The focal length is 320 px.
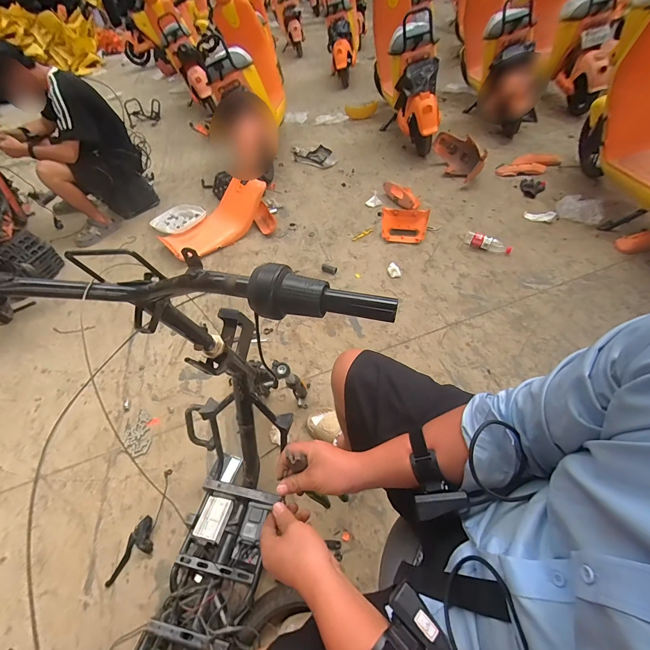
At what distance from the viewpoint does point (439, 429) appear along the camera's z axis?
46.6 cm

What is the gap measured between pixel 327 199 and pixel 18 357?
1762 mm

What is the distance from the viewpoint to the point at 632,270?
58.06 inches

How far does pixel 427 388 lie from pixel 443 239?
1.357 metres

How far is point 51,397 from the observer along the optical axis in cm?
124.4

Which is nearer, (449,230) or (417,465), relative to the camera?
(417,465)

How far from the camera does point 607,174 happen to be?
5.903 feet

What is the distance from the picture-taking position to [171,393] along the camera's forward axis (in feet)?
3.995

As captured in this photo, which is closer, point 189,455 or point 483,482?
point 483,482

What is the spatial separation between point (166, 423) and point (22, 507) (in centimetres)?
45.1

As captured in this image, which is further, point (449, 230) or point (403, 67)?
point (403, 67)

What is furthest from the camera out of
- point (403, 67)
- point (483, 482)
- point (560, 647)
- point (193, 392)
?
point (403, 67)

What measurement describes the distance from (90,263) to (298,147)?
1682mm

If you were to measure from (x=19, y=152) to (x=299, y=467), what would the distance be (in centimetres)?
212.6

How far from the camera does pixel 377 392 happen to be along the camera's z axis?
0.561 m

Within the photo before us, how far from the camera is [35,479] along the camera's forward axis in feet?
3.401

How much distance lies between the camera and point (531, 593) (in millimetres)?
278

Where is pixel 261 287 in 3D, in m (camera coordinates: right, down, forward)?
(-0.058, -0.034, 0.297)

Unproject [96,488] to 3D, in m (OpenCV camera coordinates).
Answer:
(-0.714, 0.512, 1.012)

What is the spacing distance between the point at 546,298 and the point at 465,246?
461 mm

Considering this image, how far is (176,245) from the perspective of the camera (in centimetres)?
170.1

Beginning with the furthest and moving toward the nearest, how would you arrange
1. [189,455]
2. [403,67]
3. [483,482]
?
[403,67] > [189,455] > [483,482]

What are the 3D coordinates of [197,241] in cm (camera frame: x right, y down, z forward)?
(-69.2, -45.4, 176.2)
